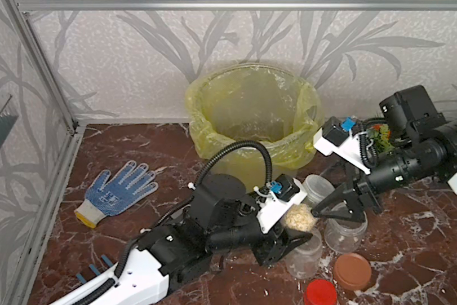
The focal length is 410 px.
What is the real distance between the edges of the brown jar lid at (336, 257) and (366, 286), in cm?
8.7
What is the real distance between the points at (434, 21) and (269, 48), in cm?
41.6
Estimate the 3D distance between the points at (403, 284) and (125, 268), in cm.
65.5
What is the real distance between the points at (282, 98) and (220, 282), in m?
0.438
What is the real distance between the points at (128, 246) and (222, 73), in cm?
51.9
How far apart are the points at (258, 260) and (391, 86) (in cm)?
75.2
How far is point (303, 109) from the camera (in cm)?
84.6
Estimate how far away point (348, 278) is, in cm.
91.1
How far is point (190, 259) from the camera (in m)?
0.551
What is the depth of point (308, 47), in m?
1.089
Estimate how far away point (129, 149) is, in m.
1.176
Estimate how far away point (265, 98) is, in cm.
97.6
